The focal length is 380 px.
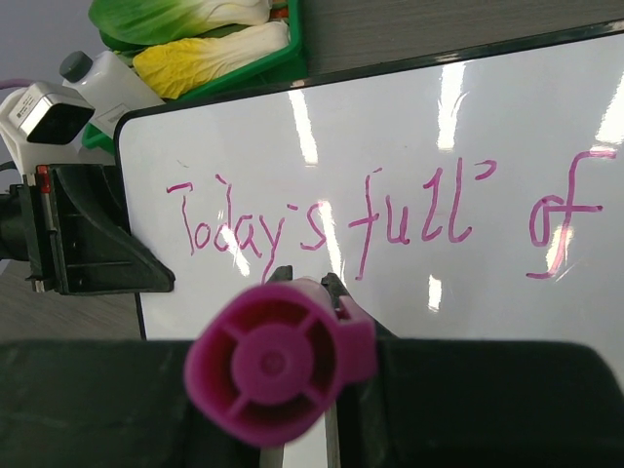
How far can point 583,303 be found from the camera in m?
0.17

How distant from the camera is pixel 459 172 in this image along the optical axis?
18.9 cm

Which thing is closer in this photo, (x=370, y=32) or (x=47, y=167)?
(x=47, y=167)

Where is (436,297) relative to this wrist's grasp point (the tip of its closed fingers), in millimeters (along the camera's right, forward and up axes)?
(68, 54, -16)

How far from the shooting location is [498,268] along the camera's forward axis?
18.8 cm

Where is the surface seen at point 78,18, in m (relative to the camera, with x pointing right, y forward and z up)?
(-0.438, 0.703, 0.402)

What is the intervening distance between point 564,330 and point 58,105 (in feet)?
1.14

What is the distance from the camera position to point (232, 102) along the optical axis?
245 mm

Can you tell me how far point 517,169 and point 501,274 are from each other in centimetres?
5.1

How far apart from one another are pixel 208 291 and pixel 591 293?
229 millimetres

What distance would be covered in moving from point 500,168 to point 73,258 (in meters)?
0.30

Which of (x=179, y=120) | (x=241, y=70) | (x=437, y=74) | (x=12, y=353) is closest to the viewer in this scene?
(x=12, y=353)

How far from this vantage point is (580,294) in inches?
6.83

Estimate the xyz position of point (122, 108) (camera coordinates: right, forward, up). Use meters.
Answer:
(-0.225, 0.446, 0.147)

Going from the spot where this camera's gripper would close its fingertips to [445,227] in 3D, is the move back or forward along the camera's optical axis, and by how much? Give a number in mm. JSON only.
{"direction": "forward", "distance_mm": 47}

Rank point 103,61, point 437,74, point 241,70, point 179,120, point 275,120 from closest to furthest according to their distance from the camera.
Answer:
point 437,74 → point 275,120 → point 179,120 → point 103,61 → point 241,70

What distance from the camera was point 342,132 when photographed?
0.703 feet

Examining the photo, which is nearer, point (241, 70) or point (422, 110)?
point (422, 110)

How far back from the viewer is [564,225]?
0.17 m

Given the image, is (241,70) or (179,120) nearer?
(179,120)

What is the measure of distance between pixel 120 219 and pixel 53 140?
0.254ft

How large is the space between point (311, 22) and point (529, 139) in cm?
47.9

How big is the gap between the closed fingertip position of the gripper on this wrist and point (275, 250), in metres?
0.10

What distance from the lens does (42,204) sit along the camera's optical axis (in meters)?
0.28

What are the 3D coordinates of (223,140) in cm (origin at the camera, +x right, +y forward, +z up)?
(-5.9, 25.2, 6.1)

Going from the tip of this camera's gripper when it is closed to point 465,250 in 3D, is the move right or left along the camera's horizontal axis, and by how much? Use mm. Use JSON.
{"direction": "right", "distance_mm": 80}

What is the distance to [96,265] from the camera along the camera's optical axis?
29.0cm
